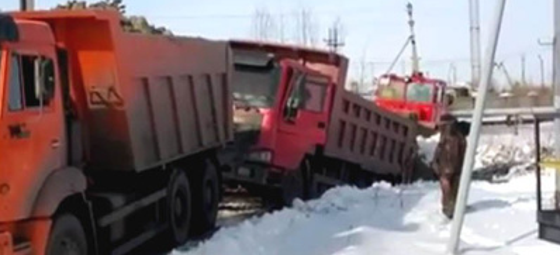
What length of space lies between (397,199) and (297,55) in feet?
11.7

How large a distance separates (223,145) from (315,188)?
272 cm

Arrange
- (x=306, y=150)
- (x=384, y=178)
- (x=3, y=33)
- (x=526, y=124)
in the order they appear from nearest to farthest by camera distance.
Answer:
(x=3, y=33) < (x=306, y=150) < (x=384, y=178) < (x=526, y=124)

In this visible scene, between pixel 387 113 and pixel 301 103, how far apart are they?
13.4 ft

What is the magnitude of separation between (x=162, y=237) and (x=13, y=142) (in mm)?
4965

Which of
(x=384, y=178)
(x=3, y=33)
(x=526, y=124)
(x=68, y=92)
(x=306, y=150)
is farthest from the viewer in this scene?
(x=526, y=124)

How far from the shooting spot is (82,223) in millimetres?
9403

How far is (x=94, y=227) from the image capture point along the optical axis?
966cm

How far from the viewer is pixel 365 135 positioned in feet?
59.5

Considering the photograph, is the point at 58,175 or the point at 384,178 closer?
the point at 58,175

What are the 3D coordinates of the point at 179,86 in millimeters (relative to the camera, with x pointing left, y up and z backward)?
(1250, 508, -12313)

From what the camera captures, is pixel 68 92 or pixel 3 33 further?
pixel 68 92

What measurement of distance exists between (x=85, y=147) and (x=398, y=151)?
11.3 metres

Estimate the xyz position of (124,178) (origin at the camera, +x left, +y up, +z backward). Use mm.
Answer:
(1728, -562, -10957)

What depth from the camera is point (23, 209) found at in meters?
8.05

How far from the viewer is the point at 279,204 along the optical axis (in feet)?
51.1

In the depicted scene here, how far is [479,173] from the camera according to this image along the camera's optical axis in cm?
2303

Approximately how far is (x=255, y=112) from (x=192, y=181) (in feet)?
7.76

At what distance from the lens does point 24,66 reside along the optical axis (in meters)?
8.35

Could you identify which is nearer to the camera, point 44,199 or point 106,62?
point 44,199

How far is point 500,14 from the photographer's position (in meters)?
9.60

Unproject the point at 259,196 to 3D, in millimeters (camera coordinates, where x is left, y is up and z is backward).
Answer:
(333, -1126, -16200)

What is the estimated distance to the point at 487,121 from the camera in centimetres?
3602
